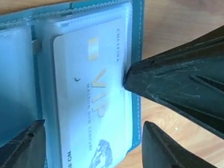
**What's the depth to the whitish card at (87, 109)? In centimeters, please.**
16.3 centimeters or so.

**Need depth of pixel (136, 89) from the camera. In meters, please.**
0.184 meters.

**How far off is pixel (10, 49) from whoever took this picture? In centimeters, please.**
Its depth is about 12.6 centimeters.

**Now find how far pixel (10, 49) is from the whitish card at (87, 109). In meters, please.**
That's roughly 0.053 meters.

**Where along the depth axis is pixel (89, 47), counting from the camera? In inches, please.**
Roughly 6.1 inches.

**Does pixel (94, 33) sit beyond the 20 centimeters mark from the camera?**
No.

